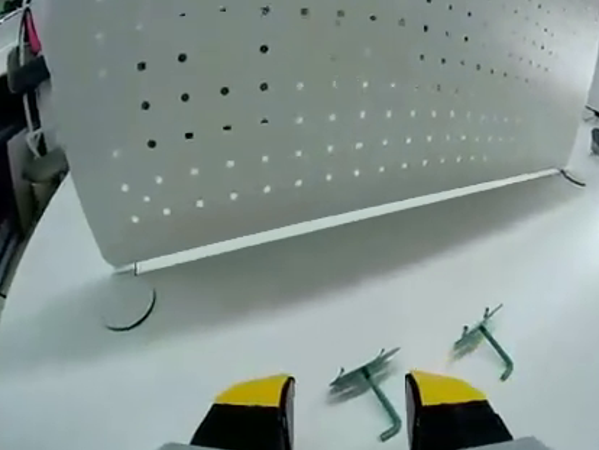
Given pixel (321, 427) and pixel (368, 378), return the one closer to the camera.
Pixel (321, 427) is nearer the lens.
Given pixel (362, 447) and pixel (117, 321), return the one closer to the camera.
Pixel (362, 447) is nearer the lens.
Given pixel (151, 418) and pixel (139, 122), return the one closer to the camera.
Pixel (151, 418) is nearer the lens.
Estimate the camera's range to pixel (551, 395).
12.1 cm, roughly.
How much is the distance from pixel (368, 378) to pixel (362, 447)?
Around 4.2 cm, point to point.
